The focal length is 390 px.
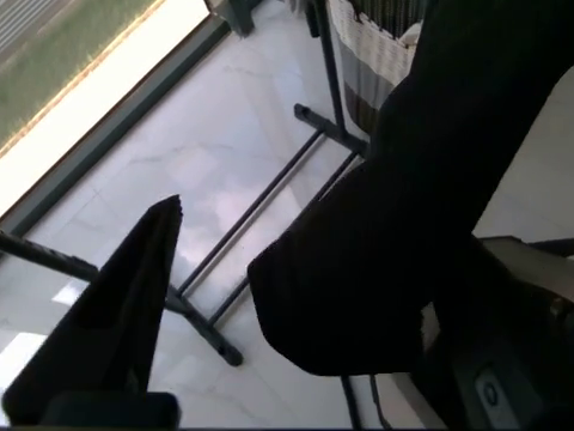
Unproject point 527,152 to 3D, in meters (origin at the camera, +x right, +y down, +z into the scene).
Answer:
(0.684, -0.179, 1.158)

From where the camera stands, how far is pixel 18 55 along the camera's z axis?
108.4cm

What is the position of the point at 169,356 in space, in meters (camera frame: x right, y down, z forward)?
(-0.334, 0.397, 1.078)

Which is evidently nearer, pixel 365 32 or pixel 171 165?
pixel 365 32

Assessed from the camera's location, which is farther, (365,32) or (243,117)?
(243,117)

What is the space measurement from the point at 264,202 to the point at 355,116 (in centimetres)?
38.1

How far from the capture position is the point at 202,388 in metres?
1.033

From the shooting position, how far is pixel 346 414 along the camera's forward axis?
96.2cm

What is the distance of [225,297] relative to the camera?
1.146 meters

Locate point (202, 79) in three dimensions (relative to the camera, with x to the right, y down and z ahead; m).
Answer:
(-0.318, -0.508, 1.444)

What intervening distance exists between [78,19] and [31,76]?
0.739ft

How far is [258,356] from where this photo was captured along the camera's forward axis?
1.061 meters

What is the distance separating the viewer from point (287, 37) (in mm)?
1458

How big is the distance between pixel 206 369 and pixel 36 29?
42.91 inches

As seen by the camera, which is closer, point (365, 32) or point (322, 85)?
point (365, 32)

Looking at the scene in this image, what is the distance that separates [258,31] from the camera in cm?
149.4

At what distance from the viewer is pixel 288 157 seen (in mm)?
1267

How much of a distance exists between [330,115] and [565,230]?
726mm

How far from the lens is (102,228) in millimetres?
1285

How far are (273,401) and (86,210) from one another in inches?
35.12

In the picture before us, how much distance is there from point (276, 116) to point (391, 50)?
21.99 inches
